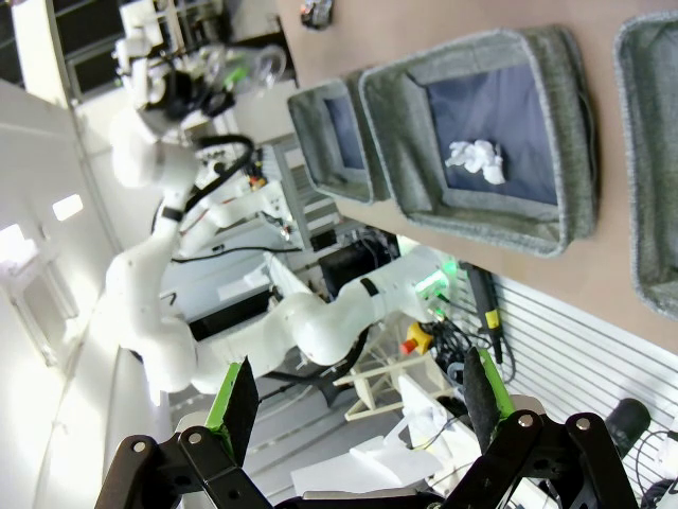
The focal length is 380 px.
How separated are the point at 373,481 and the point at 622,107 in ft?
3.61

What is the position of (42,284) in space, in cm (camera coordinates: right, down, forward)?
(-246.9, 17.0, 257.6)

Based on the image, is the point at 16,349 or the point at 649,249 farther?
the point at 16,349

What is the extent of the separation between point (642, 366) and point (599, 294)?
9.87 inches

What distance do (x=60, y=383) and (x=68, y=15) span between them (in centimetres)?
546.0

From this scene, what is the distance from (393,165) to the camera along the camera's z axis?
1.772 feet

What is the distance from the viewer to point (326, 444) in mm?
3629

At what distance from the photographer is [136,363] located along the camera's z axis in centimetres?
408.8

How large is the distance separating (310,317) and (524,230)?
514 mm

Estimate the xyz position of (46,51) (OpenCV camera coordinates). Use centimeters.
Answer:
(-435.4, -316.7, 391.8)

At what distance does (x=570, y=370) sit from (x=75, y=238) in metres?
4.77

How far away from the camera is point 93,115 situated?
5.13 m

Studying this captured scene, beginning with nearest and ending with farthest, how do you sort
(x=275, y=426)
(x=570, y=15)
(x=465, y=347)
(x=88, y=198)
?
(x=570, y=15) < (x=465, y=347) < (x=275, y=426) < (x=88, y=198)

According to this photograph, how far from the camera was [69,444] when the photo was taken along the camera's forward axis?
6.306 feet

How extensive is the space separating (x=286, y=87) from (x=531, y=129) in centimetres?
421.1

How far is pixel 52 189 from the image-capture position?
11.551 ft

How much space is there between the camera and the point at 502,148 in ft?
1.39

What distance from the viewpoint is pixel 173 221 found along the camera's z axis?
697mm

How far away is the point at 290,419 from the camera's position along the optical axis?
3875 mm

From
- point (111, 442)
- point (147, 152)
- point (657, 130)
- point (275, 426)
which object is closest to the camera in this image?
point (657, 130)

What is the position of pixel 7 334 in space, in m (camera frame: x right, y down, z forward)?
(-2.112, 0.448, 1.796)

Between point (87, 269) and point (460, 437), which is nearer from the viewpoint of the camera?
point (460, 437)

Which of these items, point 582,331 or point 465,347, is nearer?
point 582,331
